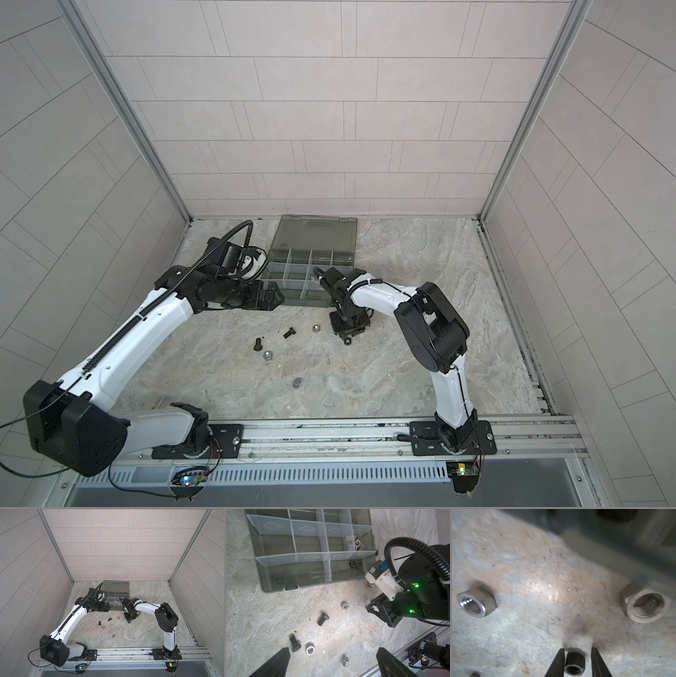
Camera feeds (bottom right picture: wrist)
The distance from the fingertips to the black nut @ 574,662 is 0.3 in.
